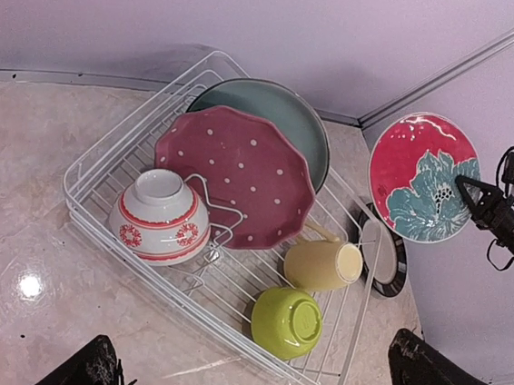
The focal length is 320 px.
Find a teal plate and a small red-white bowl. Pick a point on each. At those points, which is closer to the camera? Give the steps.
Teal plate: pixel (297, 122), depth ≈ 35.6 cm
Small red-white bowl: pixel (158, 217), depth ≈ 29.2 cm
Comparison: 29.2 < 35.6
Answer: small red-white bowl
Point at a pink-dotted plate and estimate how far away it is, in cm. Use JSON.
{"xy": [236, 176], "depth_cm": 36.8}
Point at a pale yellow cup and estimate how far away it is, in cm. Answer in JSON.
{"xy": [324, 265], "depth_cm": 42.5}
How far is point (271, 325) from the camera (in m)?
0.389
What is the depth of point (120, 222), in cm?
29.8
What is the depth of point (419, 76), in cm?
71.2
